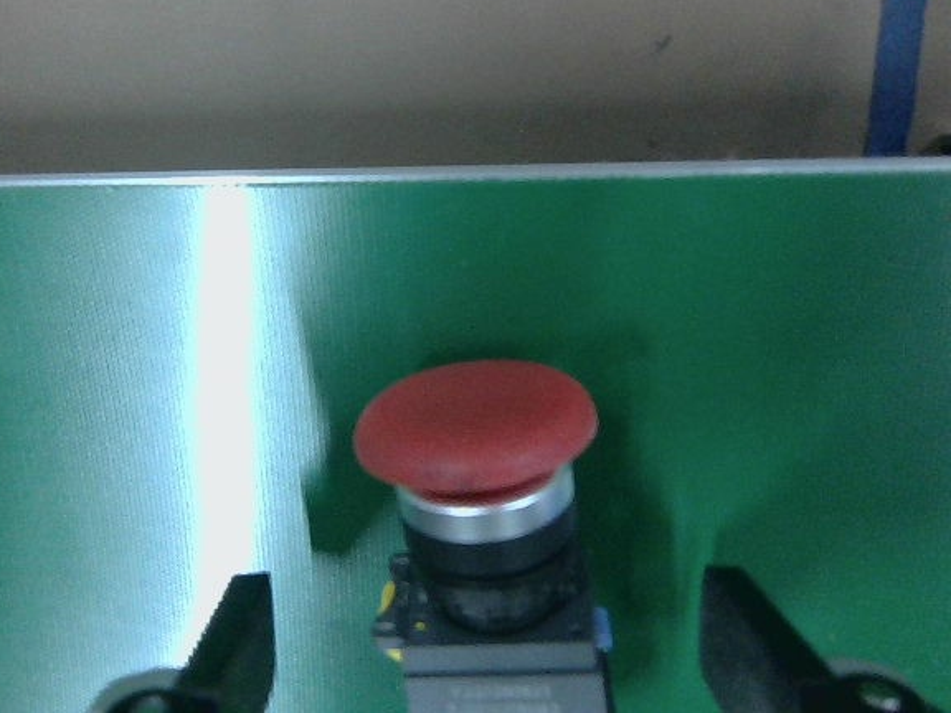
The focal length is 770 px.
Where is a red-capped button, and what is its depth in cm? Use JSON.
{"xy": [476, 431], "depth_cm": 12.2}
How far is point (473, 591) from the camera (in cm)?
12.5
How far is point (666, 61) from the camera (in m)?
0.19
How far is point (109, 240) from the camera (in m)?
0.15
